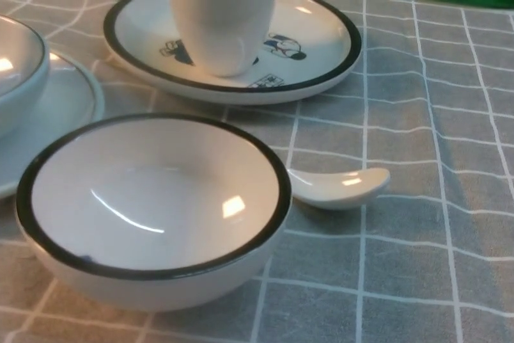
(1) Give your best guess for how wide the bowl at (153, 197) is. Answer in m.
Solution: Best guess: 0.108 meters.
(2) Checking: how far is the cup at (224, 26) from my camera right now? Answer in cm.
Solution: It's roughly 38.3 centimeters from the lens.
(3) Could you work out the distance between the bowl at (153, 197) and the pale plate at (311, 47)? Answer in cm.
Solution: Straight line: 23.3 centimeters.
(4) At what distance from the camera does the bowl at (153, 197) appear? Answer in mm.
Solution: 285 millimeters or so.
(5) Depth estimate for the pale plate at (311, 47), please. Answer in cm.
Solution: It's 46.3 centimeters away.
